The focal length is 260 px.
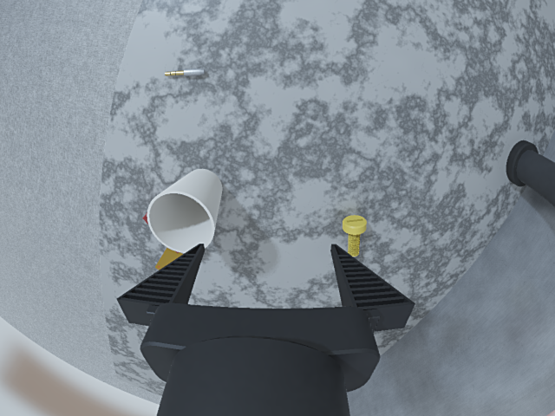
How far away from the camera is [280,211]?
1.354ft

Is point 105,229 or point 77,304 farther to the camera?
point 77,304

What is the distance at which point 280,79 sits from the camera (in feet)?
1.05

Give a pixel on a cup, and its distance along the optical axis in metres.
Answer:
(184, 213), 0.372 metres

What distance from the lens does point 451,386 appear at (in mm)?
372

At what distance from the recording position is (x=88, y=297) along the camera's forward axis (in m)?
1.84

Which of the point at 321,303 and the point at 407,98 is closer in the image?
the point at 407,98

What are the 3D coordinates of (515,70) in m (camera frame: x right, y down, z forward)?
(0.409, -0.236, 0.274)

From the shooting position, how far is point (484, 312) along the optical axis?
38.7cm

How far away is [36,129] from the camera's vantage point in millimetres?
1134

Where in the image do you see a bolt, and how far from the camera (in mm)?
(354, 228), 382 mm

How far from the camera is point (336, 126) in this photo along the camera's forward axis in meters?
0.35

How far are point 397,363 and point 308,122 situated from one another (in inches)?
24.60

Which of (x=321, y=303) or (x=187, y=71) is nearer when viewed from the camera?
(x=187, y=71)

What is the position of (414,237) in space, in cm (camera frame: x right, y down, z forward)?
(24.8, 5.3, 43.3)

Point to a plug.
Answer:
(186, 72)

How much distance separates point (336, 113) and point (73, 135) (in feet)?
5.07

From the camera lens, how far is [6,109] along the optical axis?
1042 mm

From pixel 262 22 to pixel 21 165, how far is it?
81.98 inches

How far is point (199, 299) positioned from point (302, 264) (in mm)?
236
